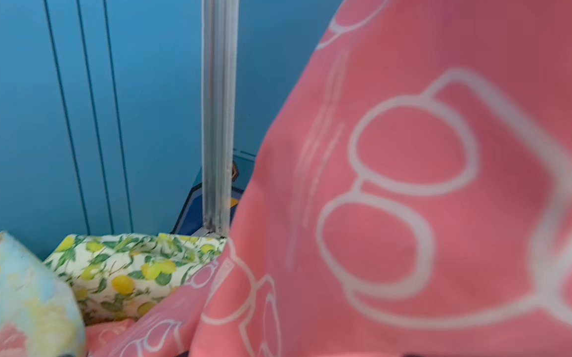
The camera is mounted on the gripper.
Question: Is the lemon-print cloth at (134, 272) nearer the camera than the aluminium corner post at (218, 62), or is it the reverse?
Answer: The lemon-print cloth.

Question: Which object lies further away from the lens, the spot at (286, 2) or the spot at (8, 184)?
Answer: The spot at (286, 2).

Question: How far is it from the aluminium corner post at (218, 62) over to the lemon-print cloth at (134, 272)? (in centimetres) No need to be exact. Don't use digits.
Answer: Thirty-seven centimetres.

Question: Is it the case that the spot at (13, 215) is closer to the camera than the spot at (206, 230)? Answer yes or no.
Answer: Yes.

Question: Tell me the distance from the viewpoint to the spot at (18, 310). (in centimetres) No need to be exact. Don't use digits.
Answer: Twenty-seven centimetres.

